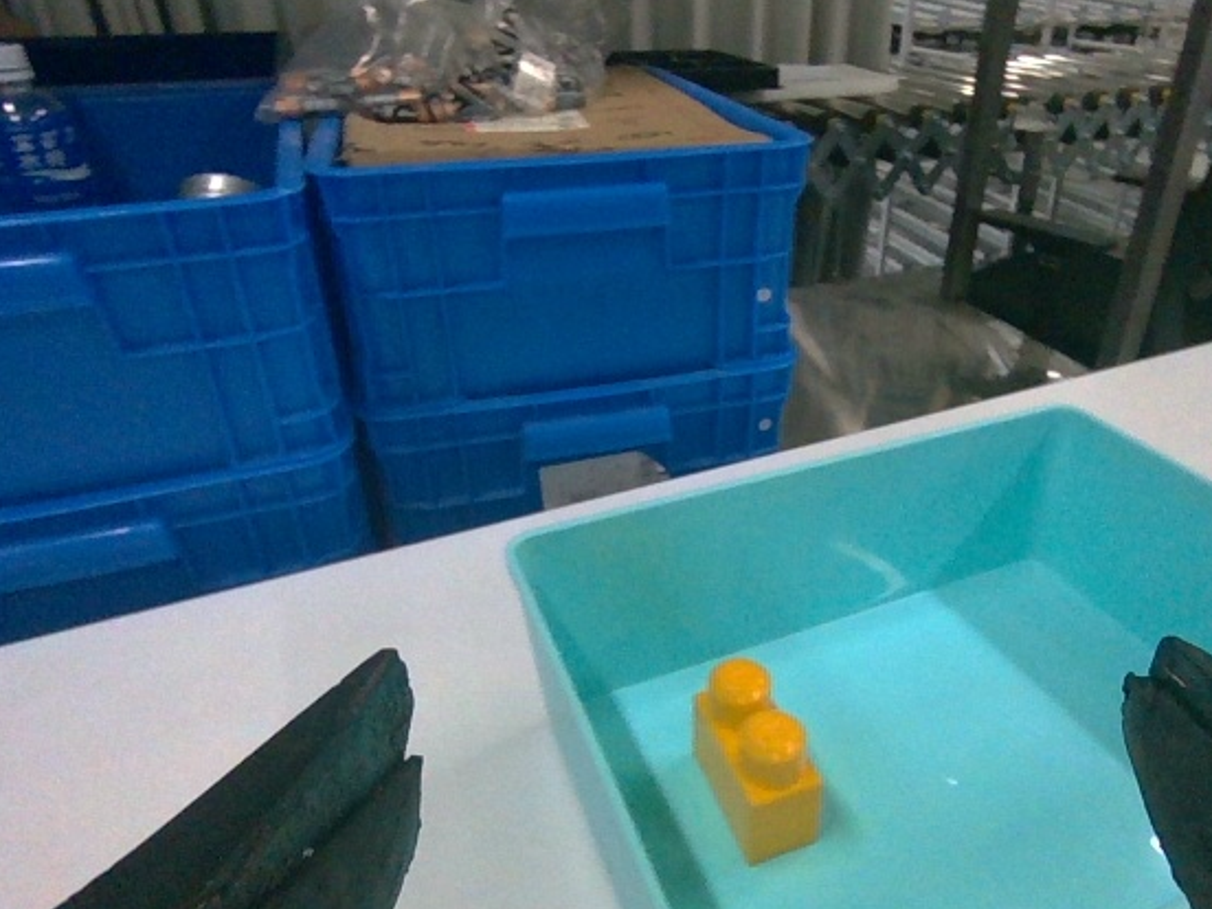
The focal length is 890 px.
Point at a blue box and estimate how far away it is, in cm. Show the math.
Location: (530, 275)
Opposite edges: (337, 271), (794, 208)
Apparent size = sqrt((794 - 337)^2 + (271 - 208)^2) = 461 px
Real size: about 30.2 cm
Depth = focal length * real size / apparent size = 890 * 30.2 / 461 = 58.3 cm
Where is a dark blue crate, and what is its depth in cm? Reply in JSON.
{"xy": [71, 560], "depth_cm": 49.8}
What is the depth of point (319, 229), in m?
0.535
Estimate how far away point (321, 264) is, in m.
0.550
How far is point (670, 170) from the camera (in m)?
0.569
